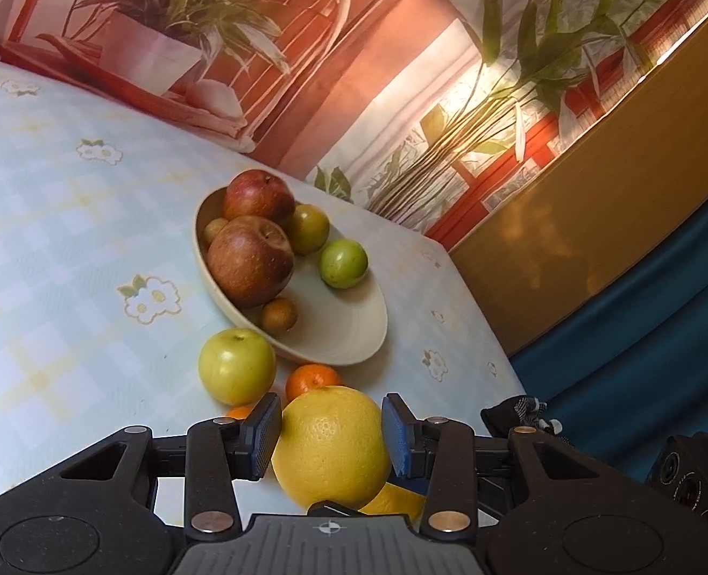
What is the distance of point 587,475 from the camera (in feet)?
0.226

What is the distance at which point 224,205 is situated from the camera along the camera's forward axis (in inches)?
12.65

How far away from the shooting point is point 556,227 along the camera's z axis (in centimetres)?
79.6

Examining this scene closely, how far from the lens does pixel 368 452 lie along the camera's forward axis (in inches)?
5.80

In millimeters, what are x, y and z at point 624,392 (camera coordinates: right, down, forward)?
(556, 206, 663)

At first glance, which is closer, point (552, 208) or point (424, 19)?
point (424, 19)

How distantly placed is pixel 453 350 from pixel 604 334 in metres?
0.513

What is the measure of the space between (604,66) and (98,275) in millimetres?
849

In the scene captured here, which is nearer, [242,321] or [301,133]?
[242,321]

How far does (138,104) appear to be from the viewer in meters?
0.456

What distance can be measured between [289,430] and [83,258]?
0.610 feet

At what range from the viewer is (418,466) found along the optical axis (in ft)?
0.329

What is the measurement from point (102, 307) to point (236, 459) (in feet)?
0.591

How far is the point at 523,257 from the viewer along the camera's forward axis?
84.9cm

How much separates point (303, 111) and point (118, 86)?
0.908ft

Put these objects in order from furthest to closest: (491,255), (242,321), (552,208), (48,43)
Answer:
(491,255) > (552,208) > (48,43) > (242,321)

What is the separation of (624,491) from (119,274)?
282 millimetres

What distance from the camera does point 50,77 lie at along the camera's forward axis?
1.236 feet

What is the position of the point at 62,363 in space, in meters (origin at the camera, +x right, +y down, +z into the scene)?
(-0.159, 0.040, 0.175)

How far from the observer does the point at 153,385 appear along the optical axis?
0.688 feet

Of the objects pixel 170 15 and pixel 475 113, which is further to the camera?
pixel 475 113

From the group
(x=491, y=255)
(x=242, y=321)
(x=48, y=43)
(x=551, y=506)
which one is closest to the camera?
(x=551, y=506)

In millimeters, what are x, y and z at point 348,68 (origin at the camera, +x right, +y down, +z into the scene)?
(-4, -319, 522)
